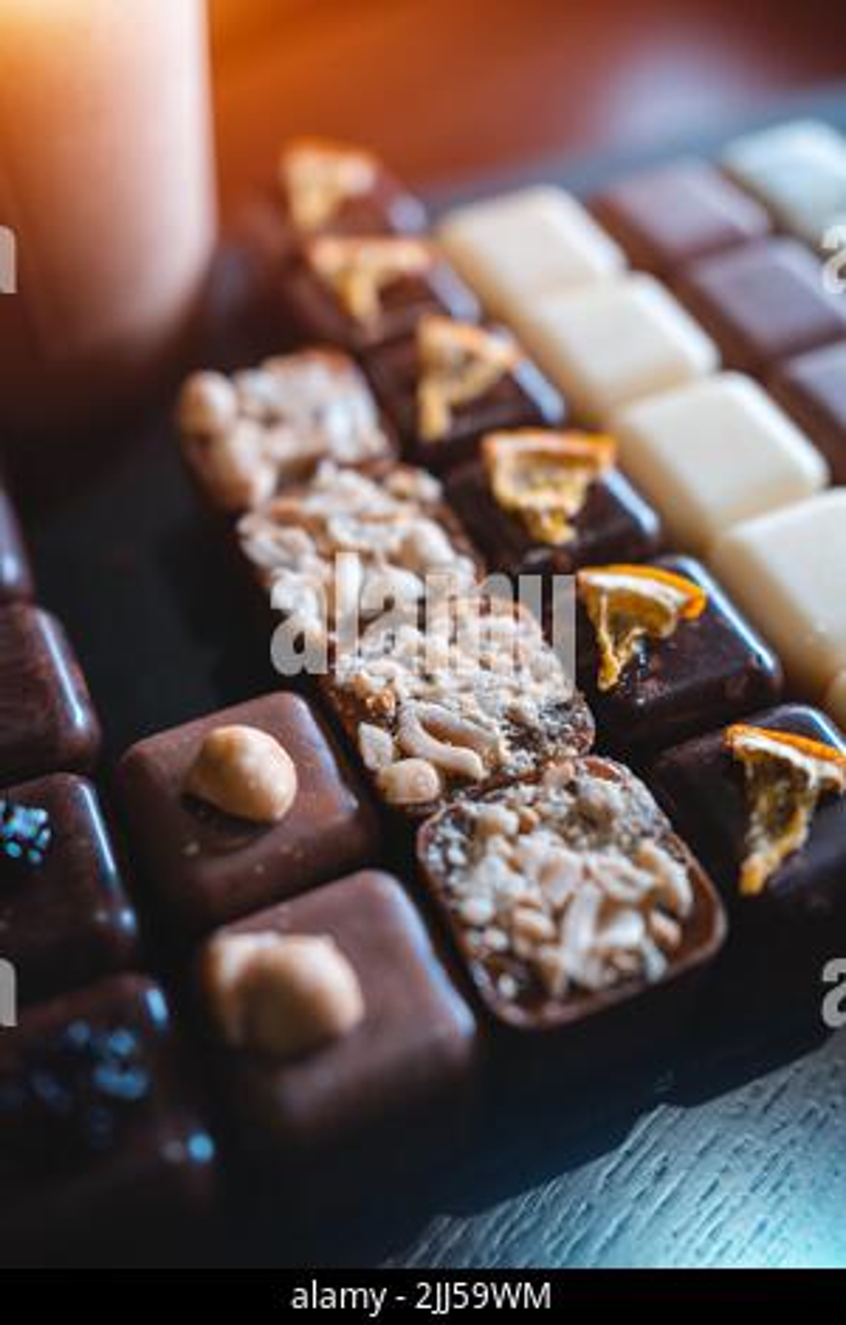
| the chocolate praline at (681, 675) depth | 244 mm |
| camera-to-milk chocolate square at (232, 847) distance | 228 mm |
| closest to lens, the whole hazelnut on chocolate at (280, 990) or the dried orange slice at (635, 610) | the whole hazelnut on chocolate |
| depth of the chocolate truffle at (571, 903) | 221 mm |
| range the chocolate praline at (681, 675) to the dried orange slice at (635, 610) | 10 mm |
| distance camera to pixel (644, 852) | 225 mm |
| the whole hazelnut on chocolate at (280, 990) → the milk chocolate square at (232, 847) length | 22 mm |
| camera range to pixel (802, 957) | 232 mm |
